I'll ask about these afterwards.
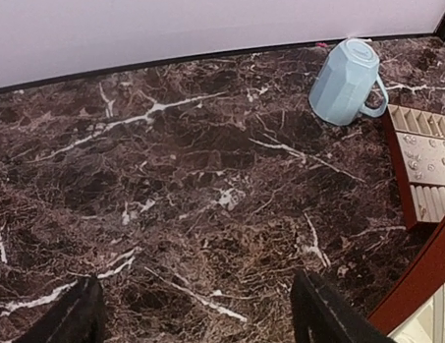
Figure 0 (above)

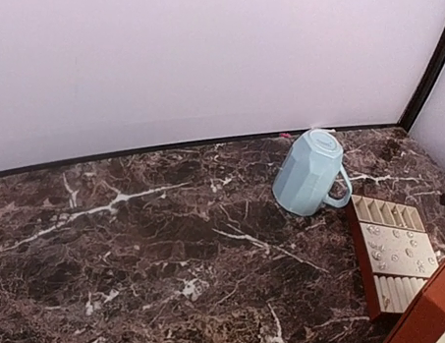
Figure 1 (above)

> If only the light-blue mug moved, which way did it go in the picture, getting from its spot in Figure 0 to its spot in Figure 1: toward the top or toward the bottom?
Toward the bottom
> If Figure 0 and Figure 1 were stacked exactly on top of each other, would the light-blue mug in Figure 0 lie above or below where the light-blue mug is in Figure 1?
Above
